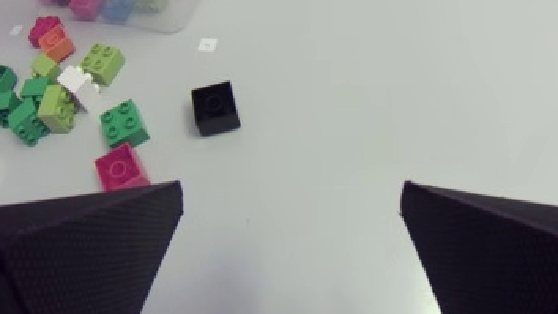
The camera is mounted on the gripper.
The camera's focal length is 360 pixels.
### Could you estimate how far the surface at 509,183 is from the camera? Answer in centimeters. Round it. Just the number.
24

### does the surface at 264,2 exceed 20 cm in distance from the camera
yes

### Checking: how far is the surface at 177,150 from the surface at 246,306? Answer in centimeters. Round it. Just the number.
13

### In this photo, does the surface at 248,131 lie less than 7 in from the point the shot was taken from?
no

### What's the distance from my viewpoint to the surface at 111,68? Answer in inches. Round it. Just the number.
12

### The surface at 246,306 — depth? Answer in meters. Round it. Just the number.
0.22

